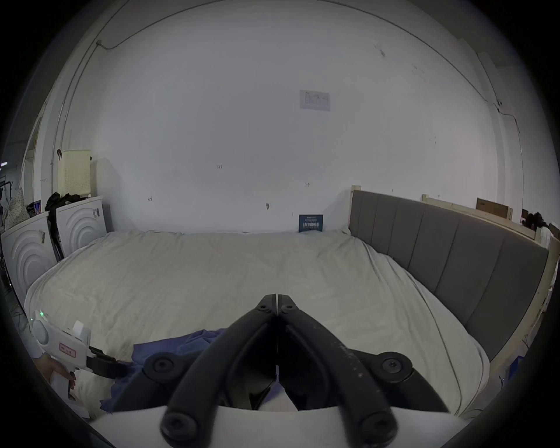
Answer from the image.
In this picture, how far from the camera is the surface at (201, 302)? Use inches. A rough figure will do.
About 17 in.

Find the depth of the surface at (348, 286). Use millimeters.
I'd estimate 503 mm.

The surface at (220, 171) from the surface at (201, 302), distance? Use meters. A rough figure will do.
The distance is about 0.89 m.

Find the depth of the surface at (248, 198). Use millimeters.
About 1124 mm.

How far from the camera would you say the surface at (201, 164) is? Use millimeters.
That's 1046 mm.

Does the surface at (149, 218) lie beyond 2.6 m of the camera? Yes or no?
no

